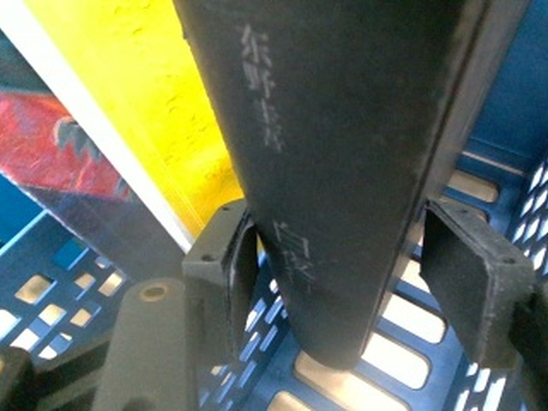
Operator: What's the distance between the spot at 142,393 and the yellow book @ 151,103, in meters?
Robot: 0.085 m
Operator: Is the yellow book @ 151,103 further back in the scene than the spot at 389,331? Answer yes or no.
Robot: no
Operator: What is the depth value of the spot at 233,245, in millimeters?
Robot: 81 mm
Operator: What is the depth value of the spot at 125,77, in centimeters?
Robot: 10.2 cm
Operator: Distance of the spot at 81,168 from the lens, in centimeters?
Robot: 12.2 cm
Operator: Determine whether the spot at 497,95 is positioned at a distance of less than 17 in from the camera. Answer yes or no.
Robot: yes
